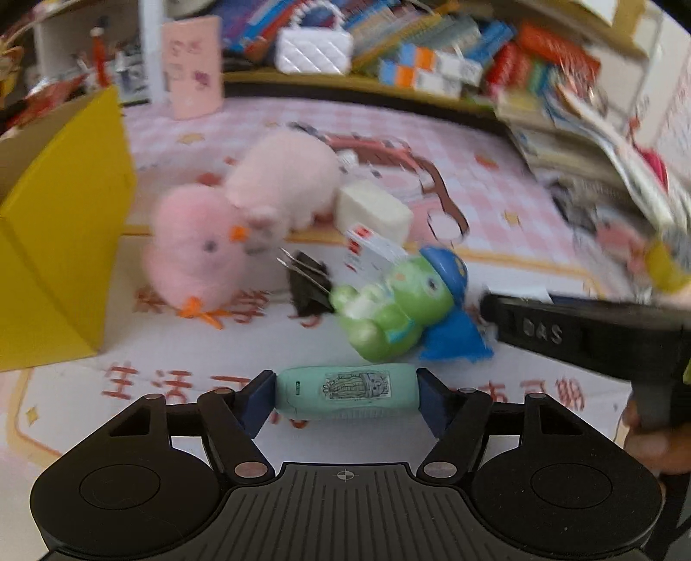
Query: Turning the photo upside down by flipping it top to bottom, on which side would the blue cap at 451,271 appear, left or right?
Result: Right
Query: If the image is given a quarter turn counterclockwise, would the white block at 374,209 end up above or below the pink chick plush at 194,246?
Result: Above
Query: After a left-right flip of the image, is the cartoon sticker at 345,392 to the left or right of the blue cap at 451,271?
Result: Right
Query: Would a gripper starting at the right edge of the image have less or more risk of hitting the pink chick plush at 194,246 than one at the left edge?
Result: Less
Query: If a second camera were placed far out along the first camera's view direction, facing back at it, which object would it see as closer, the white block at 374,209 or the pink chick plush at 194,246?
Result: The white block
